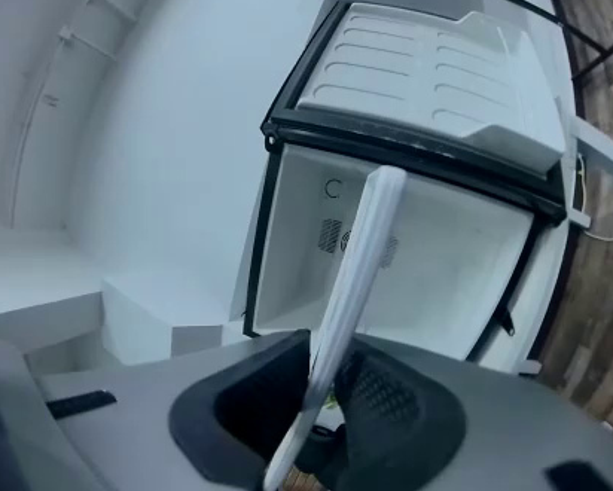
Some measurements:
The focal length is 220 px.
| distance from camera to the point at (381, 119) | 9.5 inches |
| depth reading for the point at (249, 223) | 33.3 inches |
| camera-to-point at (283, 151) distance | 12.8 inches |
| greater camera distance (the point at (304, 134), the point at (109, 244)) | The point at (109, 244) |
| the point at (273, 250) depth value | 15.8 inches |
